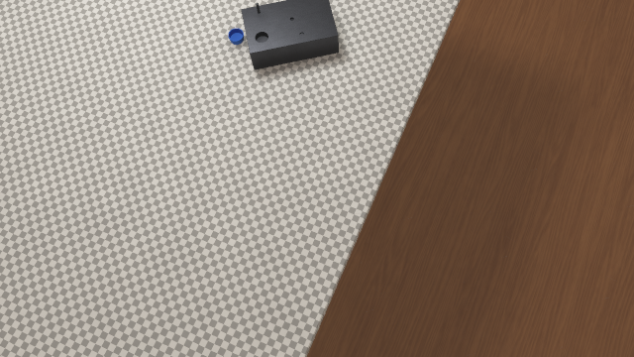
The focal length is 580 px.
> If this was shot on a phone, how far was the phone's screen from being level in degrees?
21
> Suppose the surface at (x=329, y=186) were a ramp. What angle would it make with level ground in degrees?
0
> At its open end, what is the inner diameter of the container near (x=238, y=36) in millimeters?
28
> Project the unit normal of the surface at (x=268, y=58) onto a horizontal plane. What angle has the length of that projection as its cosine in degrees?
0
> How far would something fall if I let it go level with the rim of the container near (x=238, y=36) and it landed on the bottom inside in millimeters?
12
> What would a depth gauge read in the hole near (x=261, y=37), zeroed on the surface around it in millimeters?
14
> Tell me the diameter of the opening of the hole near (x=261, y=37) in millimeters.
25
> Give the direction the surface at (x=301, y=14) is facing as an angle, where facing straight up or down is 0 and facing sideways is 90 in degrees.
0
